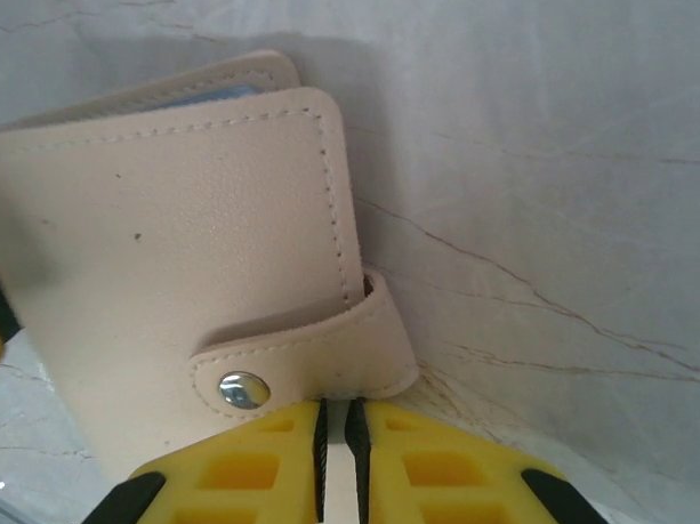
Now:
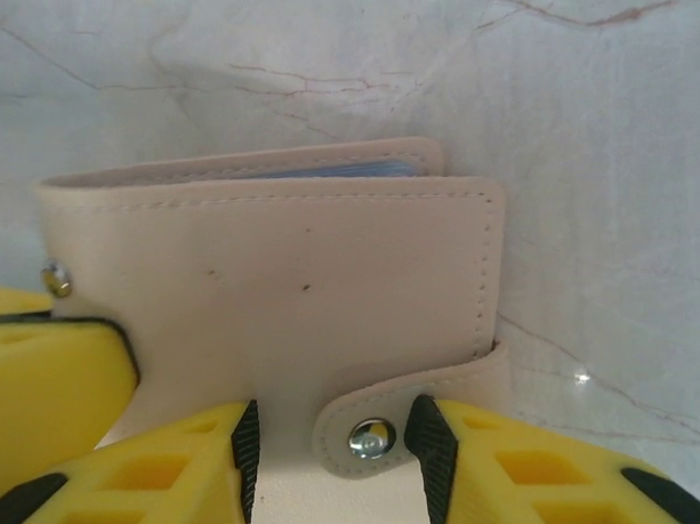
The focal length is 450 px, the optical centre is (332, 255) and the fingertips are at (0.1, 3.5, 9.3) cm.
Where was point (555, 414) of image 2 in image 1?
[505, 348]
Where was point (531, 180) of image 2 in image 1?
[434, 58]
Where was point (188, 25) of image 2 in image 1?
out of view
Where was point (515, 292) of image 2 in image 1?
[437, 202]
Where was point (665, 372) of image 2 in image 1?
[632, 290]
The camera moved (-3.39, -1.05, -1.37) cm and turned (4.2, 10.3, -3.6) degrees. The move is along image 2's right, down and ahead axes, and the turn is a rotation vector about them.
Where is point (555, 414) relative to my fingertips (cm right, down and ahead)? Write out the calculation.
In image 1: (505, 348)
Lens distortion: small
Corrected for the turn = (505, 348) rotated by (-4.2, -10.3, 3.6) degrees = (413, 385)
Shift in x = 413 - 555 = -142 px
Pixels from centre = 413 - 332 = 81 px
Depth = (focal length · move right - pixels from centre · move ahead) / shift = (450 · (-3.39) - 81 · (-1.37)) / (-142) = (-1525.5 - (-110.97)) / (-142) = -1414.53 / (-142) = 10.0 cm
Right of the camera = (x - centre x) · depth / focal length = (555 - 332) · 10.0 / 450 = 5.0 cm
Down from the camera = (y - centre y) · depth / focal length = (414 - 255) · 10.0 / 450 = 3.5 cm
Offset = (right, down, depth) - fingertips = (5.0, 3.5, 10.0) - (0.1, 3.5, 9.3) = (4.9, 0.0, 0.7) cm
Between the fingers? maybe
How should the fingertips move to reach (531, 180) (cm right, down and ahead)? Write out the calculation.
In image 1: (434, 58)
Lens distortion: small
Corrected for the turn = (434, 58) rotated by (-4.2, -10.3, 3.6) degrees = (360, 105)
Shift in x = 360 - 531 = -171 px
Pixels from centre = 360 - 332 = 28 px
Depth = (focal length · move right - pixels from centre · move ahead) / shift = (450 · (-3.39) - 28 · (-1.37)) / (-171) = (-1525.5 - (-38.36)) / (-171) = -1487.14 / (-171) = 8.7 cm
Right of the camera = (x - centre x) · depth / focal length = (531 - 332) · 8.7 / 450 = 3.8 cm
Down from the camera = (y - centre y) · depth / focal length = (180 - 255) · 8.7 / 450 = -1.4 cm
Offset = (right, down, depth) - fingertips = (3.8, -1.4, 8.7) - (0.1, 3.5, 9.3) = (3.7, -4.9, -0.6) cm
Between the fingers? no
